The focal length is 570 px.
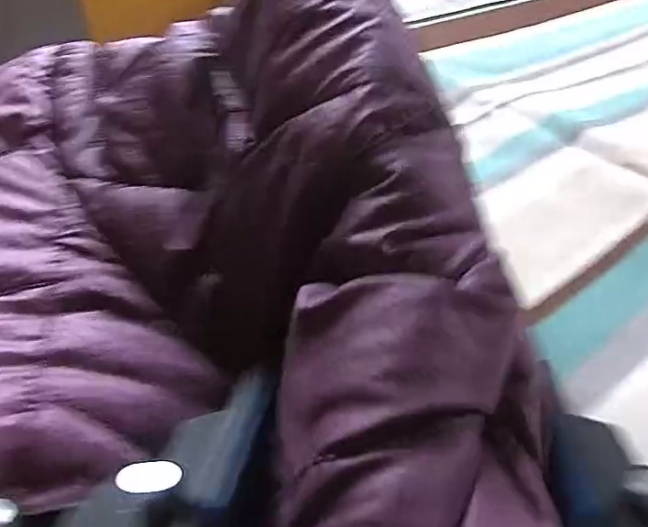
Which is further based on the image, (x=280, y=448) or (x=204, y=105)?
(x=204, y=105)

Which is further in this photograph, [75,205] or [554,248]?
[554,248]

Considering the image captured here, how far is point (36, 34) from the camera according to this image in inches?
33.72

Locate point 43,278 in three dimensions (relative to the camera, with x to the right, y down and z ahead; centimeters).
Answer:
(-8.1, 0.5, 14.9)

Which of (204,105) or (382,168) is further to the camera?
(204,105)

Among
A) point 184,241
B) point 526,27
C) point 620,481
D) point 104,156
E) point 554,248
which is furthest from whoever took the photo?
point 526,27

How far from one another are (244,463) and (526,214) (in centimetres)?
20.1

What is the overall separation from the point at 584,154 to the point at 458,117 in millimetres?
78

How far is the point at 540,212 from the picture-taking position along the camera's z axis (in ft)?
0.802

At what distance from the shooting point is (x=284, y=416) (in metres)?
0.098

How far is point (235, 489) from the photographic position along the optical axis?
7.5 cm

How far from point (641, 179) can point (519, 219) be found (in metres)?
0.072

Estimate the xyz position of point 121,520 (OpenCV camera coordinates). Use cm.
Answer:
(-2.8, 3.4, 6.7)

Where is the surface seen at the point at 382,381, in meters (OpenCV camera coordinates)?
(0.009, 0.019, 0.091)

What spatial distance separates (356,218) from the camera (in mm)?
109

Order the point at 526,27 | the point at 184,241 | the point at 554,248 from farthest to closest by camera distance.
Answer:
the point at 526,27 > the point at 554,248 > the point at 184,241

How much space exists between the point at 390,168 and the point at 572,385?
0.371 ft

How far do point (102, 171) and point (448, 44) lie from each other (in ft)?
1.008

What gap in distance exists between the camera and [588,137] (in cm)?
28.1

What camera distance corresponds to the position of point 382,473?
0.269 feet

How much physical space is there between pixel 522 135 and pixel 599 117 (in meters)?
0.052

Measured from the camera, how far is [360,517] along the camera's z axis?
0.259 feet

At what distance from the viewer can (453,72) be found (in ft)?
1.167
